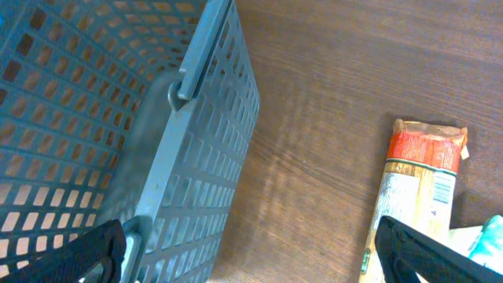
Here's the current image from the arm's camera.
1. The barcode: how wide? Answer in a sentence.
I'd put it at 0.025 m.
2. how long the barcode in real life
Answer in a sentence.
My estimate is 0.036 m.
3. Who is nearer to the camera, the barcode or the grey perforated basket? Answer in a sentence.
The barcode sits closer.
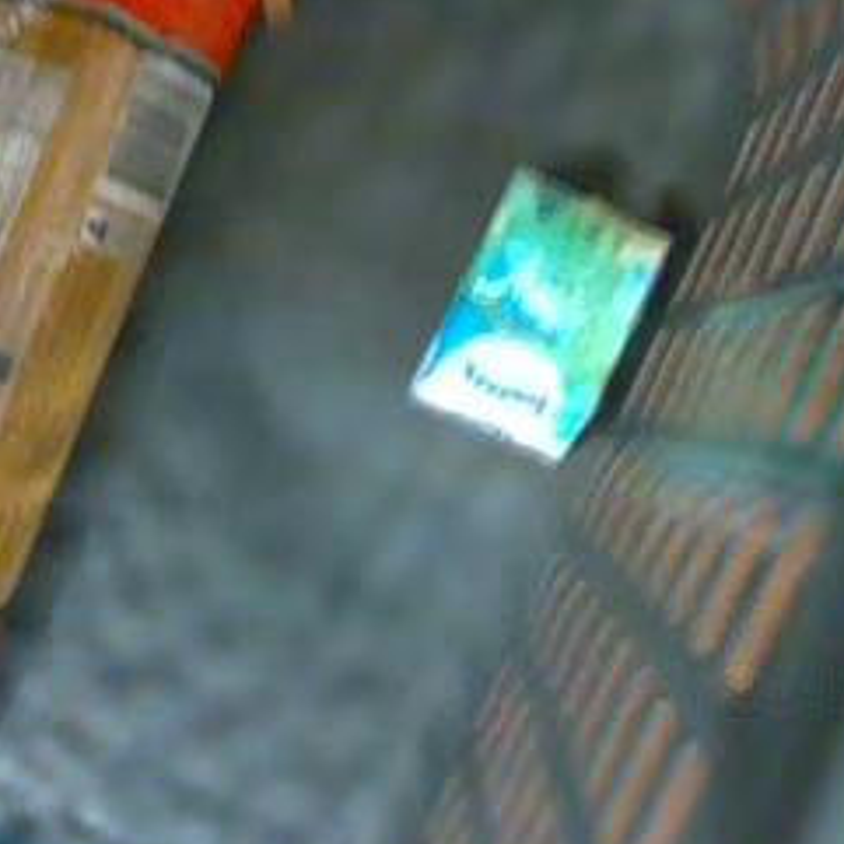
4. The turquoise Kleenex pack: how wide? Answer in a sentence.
I'd put it at 0.049 m.
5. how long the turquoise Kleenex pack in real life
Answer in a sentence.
My estimate is 0.073 m.
